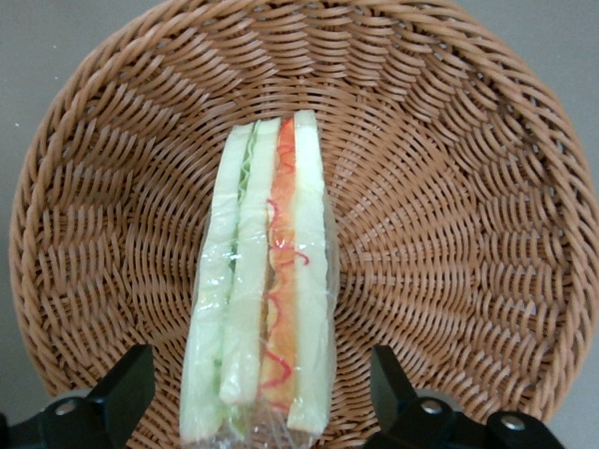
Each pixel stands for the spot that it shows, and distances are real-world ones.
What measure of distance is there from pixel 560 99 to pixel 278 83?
165 millimetres

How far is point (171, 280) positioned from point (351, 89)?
0.155m

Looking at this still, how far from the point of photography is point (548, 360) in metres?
0.195

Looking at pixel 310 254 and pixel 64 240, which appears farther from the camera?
pixel 64 240

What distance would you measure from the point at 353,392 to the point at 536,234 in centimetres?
14.1

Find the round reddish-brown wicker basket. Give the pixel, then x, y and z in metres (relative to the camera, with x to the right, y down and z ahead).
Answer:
[450,215], at (0.087, -0.005, 0.224)

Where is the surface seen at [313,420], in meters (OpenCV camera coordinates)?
(0.005, 0.063, 0.124)

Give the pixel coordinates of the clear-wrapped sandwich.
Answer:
(266, 284)

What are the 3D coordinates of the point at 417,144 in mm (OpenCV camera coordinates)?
(67, -45, 220)

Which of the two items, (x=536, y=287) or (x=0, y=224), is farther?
(x=0, y=224)

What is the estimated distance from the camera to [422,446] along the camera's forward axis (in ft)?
0.284

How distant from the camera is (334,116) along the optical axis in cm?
21.6

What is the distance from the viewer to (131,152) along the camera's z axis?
21.6 centimetres

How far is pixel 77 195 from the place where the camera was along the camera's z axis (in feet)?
0.673

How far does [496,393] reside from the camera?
0.694 ft

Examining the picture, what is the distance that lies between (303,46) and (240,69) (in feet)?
0.118

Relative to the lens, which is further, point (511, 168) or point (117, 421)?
point (511, 168)

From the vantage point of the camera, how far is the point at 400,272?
0.759ft

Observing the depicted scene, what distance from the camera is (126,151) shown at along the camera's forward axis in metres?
0.212
